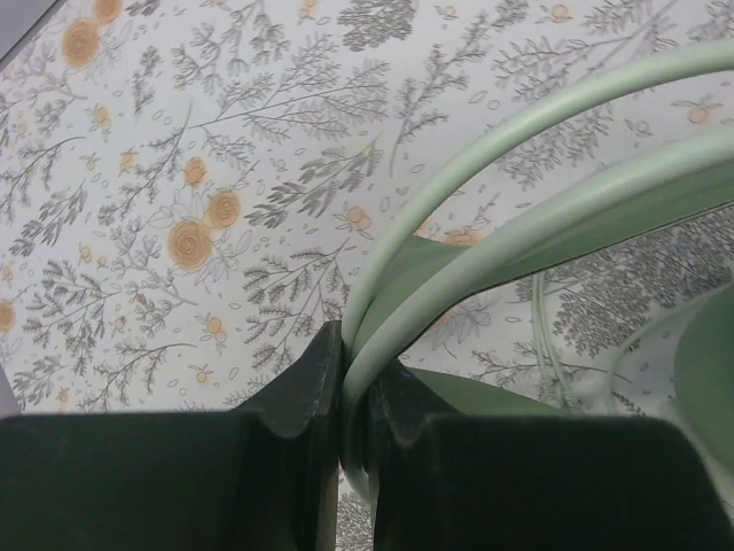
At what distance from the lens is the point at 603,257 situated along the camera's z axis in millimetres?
258

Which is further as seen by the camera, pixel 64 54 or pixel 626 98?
pixel 64 54

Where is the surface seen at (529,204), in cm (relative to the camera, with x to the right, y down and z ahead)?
(10.3, -4.5, 27.0)

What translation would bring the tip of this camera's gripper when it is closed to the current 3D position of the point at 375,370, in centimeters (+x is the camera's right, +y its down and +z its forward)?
(0.5, 0.1, -5.3)

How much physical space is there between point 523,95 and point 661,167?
0.740ft

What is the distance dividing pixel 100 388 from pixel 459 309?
0.311 meters

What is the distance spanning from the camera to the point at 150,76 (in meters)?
0.354

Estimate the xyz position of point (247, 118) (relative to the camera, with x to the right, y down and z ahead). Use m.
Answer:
(-0.081, -0.117, 0.328)

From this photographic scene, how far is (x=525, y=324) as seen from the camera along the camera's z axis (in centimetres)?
27.3

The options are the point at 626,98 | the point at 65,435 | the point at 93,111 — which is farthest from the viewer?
the point at 93,111

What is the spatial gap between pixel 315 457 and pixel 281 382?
27 mm

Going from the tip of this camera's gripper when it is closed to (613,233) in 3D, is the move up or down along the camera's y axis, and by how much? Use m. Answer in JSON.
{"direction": "up", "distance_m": 0.027}

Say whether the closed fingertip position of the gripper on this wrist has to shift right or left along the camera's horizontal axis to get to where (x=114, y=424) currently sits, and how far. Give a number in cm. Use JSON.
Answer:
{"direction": "left", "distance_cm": 1.7}

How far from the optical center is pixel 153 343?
1.190 feet

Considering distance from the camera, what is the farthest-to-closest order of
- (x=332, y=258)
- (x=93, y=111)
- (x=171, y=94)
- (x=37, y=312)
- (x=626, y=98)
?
(x=37, y=312) → (x=93, y=111) → (x=171, y=94) → (x=332, y=258) → (x=626, y=98)

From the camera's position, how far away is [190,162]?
1.130 ft

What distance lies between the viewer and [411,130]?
0.290m

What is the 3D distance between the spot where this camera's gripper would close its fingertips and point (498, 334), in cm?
15.7

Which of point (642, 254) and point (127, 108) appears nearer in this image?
point (642, 254)

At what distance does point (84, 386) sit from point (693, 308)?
17.88 inches

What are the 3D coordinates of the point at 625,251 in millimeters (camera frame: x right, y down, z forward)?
(153, -16, 254)

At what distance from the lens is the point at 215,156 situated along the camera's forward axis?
337 millimetres

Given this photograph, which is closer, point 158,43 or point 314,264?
point 314,264

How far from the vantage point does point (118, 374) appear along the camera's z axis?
1.232 ft

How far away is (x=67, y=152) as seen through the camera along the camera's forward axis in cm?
38.5

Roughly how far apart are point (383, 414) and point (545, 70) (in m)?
0.260

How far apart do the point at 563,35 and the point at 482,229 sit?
0.121 meters
